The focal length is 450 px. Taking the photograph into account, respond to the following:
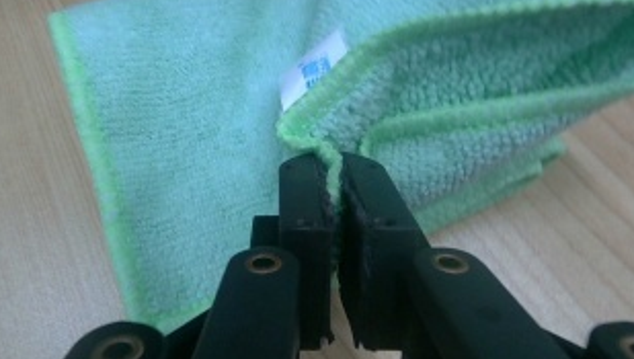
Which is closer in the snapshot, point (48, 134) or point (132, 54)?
point (132, 54)

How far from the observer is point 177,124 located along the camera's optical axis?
0.381ft

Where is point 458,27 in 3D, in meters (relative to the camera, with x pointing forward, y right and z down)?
(0.094, 0.029, -0.032)

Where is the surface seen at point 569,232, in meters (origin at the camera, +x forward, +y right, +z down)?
(0.127, 0.069, 0.015)

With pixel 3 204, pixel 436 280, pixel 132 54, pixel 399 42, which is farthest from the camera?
pixel 3 204

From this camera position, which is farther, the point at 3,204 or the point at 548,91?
the point at 3,204

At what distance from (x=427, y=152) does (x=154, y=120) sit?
0.069 meters

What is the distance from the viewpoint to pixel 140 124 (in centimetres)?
11.3

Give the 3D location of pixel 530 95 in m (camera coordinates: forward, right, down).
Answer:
(0.100, 0.047, -0.019)

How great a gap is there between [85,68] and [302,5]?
7.4 cm

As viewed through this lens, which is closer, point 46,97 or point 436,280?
point 436,280

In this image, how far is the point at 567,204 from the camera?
5.12 inches

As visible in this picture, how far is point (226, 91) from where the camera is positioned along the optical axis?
4.88 inches

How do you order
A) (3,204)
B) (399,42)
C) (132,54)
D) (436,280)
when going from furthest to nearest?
(3,204)
(132,54)
(399,42)
(436,280)

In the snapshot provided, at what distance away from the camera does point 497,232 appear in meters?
0.126

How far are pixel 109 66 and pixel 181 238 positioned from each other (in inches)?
2.12

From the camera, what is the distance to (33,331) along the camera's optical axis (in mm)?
125

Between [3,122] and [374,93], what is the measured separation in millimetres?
140

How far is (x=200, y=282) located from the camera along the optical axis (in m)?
0.098

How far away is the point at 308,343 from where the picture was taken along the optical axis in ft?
0.248

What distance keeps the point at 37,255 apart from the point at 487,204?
0.133m

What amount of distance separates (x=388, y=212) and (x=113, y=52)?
0.091 meters

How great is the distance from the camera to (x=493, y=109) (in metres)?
0.099
